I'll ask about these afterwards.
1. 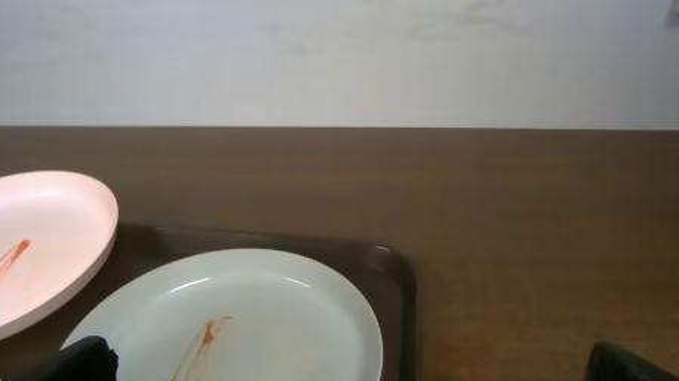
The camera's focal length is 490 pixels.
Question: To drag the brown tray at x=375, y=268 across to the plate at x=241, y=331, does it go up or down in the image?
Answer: down

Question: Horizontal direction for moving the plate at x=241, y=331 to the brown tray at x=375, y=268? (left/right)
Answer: right

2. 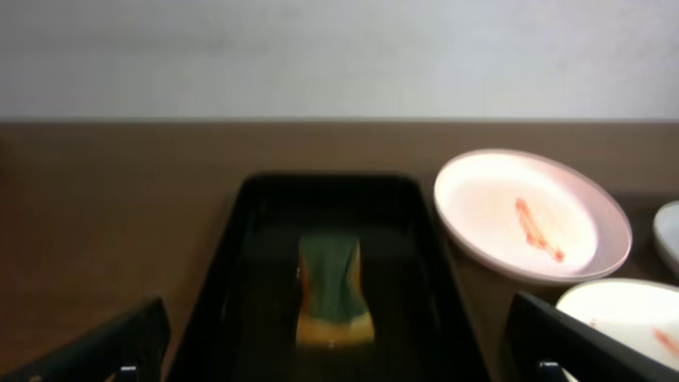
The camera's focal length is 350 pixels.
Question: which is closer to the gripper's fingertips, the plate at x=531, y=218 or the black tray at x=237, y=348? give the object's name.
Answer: the black tray

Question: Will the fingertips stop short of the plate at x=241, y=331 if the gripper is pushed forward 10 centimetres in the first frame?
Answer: yep

